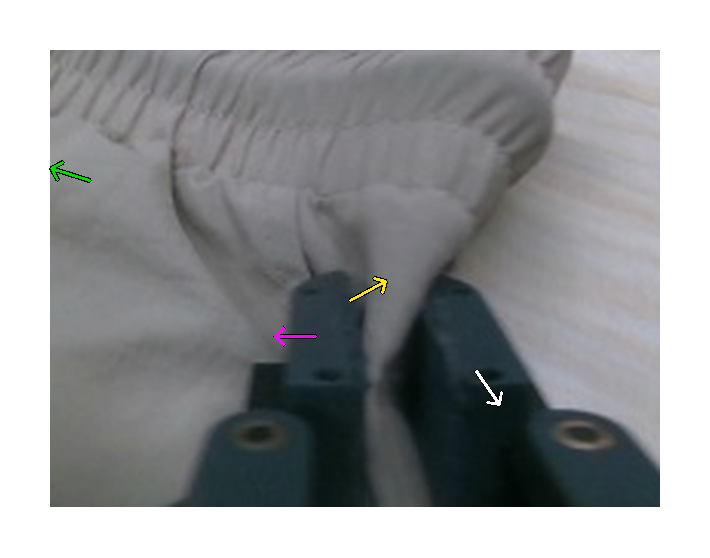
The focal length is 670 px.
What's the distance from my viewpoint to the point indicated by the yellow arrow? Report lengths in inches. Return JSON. {"result_in": 3.8}
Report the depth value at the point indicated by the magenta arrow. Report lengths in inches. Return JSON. {"result_in": 3.9}
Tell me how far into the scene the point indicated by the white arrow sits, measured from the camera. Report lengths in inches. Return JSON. {"result_in": 2.9}
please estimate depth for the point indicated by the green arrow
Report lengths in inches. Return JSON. {"result_in": 4.6}
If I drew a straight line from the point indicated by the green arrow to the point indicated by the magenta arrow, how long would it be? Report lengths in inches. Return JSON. {"result_in": 2.2}
